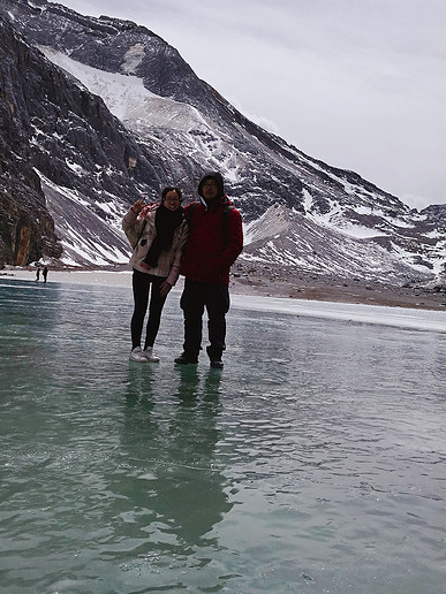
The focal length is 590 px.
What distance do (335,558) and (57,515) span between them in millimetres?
1212

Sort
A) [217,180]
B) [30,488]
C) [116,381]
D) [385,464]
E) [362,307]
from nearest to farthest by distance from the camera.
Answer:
1. [30,488]
2. [385,464]
3. [116,381]
4. [217,180]
5. [362,307]

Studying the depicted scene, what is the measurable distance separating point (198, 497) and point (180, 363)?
4.88 meters

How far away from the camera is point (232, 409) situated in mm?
5318

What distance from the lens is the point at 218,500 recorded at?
3020mm

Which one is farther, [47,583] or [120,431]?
[120,431]

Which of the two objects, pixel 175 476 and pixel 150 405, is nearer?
pixel 175 476

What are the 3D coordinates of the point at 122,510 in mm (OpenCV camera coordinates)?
(-464, 985, 2754)

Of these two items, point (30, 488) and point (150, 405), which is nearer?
point (30, 488)

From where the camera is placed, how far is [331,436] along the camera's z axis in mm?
4598

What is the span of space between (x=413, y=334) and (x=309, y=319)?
5972 millimetres

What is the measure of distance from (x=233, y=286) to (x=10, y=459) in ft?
250

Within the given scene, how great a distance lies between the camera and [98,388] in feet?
18.6

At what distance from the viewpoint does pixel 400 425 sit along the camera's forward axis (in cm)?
523

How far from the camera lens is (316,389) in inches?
270

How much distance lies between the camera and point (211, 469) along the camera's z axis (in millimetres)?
3510

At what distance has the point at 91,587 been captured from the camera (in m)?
2.07

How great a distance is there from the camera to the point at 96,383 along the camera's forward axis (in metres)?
5.90

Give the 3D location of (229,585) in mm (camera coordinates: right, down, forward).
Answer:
(23, 1045, 2194)

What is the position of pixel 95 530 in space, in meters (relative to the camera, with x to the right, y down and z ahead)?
(-0.54, 0.99, 2.52)

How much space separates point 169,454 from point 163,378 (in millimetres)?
2964

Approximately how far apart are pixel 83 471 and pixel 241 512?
0.91 m

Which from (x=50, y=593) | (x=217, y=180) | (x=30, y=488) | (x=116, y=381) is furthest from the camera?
(x=217, y=180)
